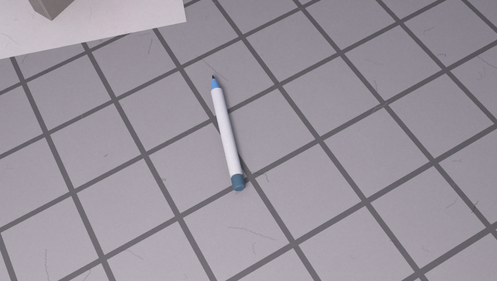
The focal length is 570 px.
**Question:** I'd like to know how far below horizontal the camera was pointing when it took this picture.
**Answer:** Around 60 deg

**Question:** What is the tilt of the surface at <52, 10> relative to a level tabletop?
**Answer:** Around 90 deg

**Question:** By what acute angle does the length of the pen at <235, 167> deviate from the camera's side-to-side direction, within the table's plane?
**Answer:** Around 77 deg

